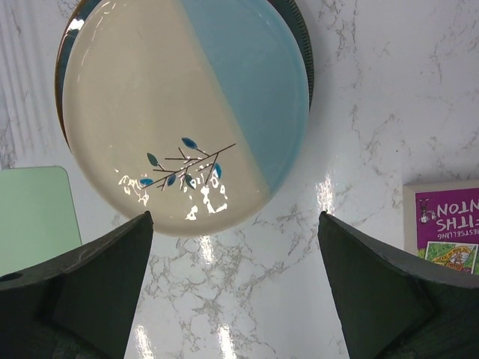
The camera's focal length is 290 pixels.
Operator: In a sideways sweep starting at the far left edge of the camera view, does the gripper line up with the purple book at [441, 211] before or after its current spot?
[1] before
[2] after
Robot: 2
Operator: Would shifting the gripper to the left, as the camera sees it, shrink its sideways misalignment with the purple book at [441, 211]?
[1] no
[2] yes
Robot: 1
